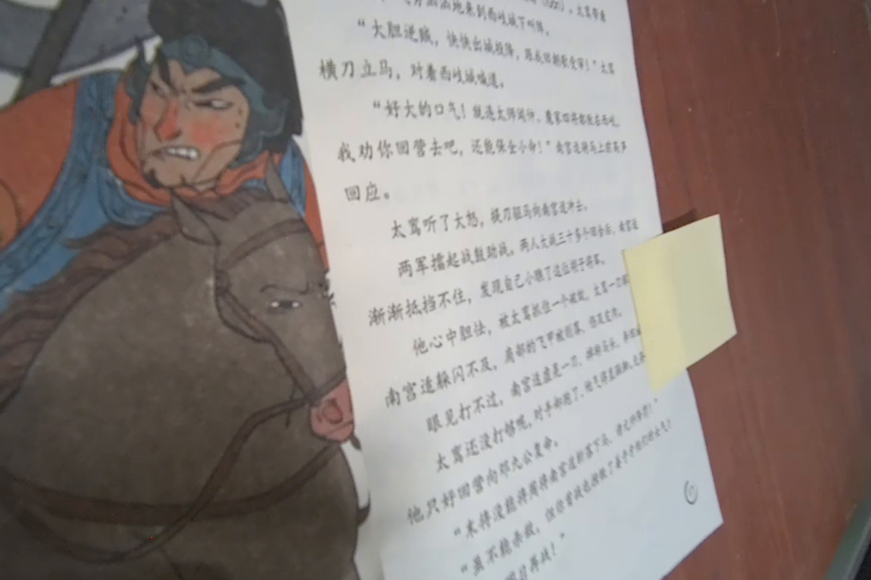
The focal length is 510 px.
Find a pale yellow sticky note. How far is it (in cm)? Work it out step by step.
Pixel: (679, 263)
Edge pixels: (670, 231), (698, 359)
Span in the image = √((698 - 670)² + (359 - 231)²) = 131 px
Physical span ≈ 5.2 cm
Depth = focal length · physical span / span in the image = 510 · 5.2 / 131 = 20.2 cm
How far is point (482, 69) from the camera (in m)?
0.146
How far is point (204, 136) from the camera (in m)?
0.098
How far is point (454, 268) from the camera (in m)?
0.134
